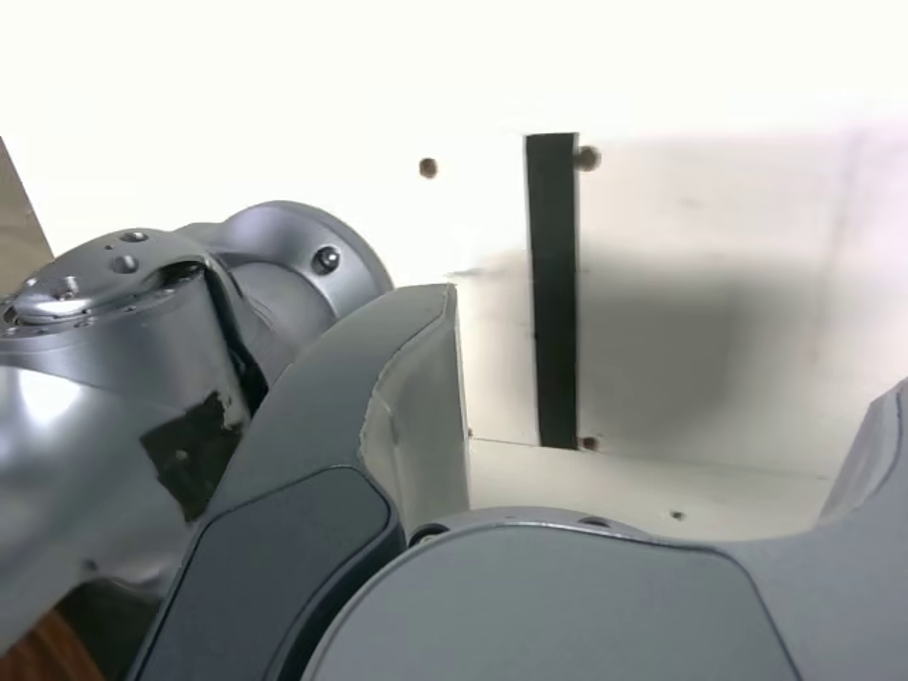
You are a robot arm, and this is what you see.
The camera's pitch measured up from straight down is 33°.
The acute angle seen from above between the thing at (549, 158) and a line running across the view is 84°.
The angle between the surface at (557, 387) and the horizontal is 0°.
